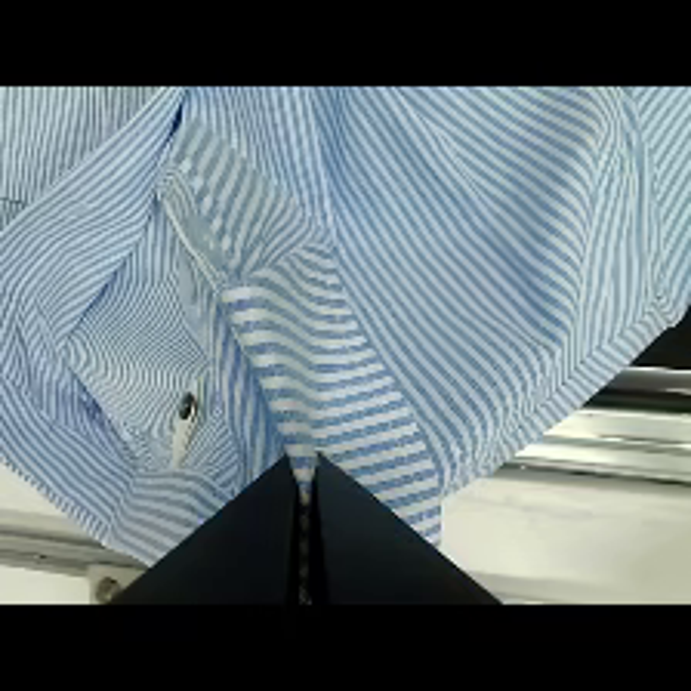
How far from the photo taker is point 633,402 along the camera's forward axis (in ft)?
1.234

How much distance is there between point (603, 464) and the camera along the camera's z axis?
0.390 meters

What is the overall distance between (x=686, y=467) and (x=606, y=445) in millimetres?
41

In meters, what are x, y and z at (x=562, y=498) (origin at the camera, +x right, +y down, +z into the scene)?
(0.149, 0.065, 0.400)

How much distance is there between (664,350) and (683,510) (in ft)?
0.298

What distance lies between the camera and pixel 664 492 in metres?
0.385

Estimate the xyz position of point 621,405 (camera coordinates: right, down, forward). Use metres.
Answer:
(0.172, 0.012, 0.378)

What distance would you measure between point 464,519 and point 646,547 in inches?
3.90

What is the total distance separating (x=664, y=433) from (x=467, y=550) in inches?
5.05

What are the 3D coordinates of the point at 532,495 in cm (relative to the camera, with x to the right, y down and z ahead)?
(13.3, 6.4, 40.5)

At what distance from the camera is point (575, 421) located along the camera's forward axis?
38.7 centimetres

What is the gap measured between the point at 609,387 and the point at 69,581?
382 millimetres

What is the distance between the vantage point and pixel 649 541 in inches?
15.53

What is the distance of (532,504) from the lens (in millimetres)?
406

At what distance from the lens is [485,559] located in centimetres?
42.3

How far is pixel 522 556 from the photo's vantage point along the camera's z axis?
0.416m

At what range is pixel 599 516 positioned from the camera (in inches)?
15.66

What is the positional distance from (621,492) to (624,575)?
0.051 meters
